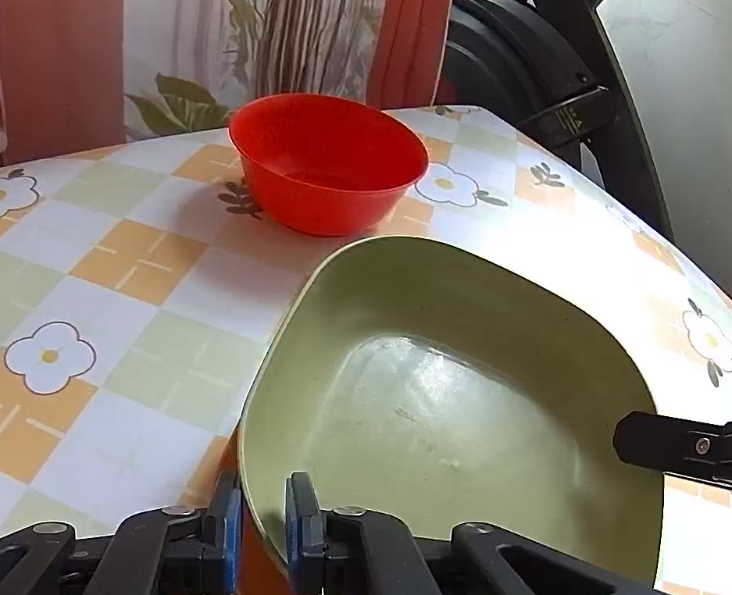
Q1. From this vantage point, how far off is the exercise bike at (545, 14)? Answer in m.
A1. 0.676

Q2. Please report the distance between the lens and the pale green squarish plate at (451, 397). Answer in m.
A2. 0.203

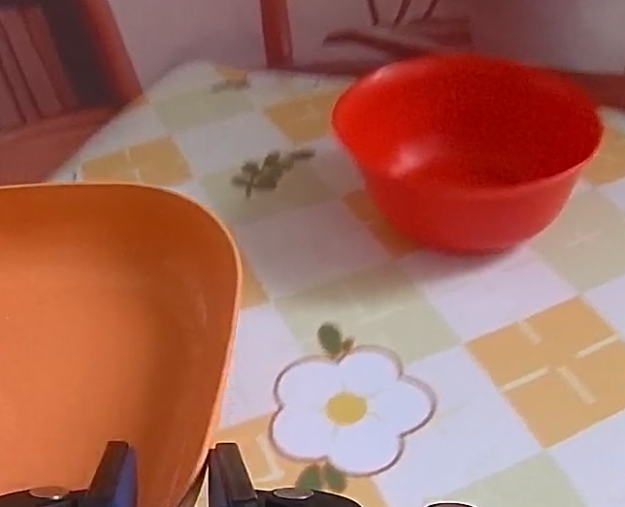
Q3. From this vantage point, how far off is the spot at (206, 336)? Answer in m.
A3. 0.189

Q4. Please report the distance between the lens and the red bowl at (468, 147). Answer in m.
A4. 0.347

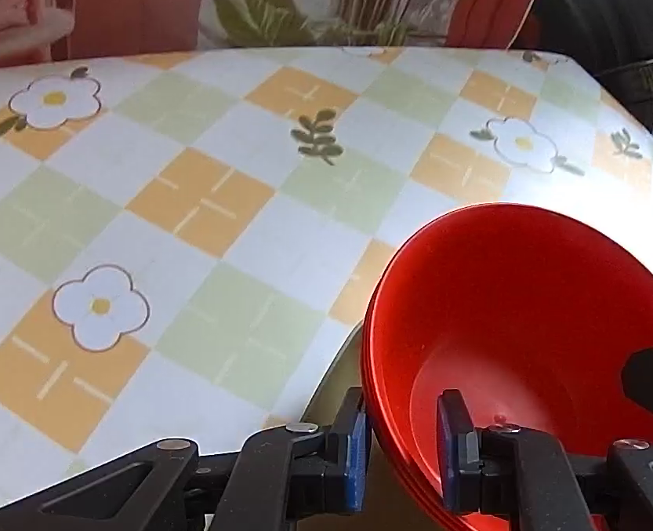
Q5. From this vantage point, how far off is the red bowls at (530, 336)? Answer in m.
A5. 0.200

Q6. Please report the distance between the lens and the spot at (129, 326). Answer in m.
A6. 0.240

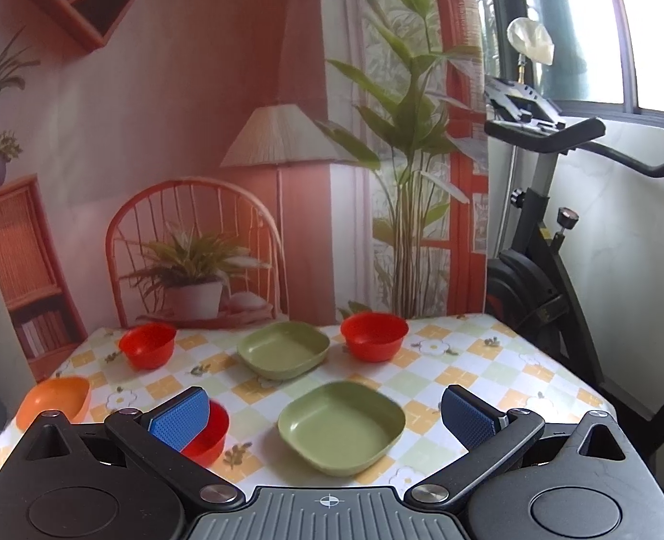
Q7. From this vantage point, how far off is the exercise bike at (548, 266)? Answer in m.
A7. 0.770

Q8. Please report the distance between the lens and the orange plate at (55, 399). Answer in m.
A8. 0.469

